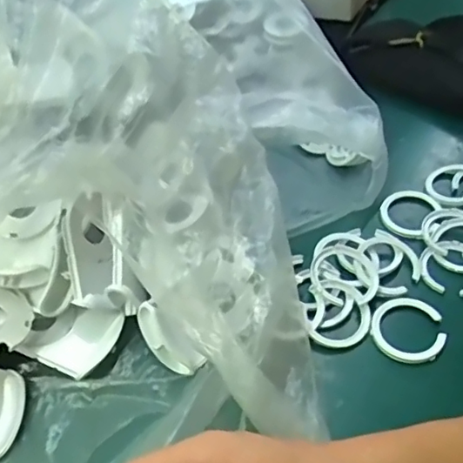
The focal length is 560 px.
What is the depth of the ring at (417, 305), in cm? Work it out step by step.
Edge pixels: (370, 334), (446, 334)
True size ≈ 5.4 cm
Size in pixels = 446 - 370 = 76 px
Depth = focal length * true size / size in pixels = 560 * 5.4 / 76 = 39.8 cm
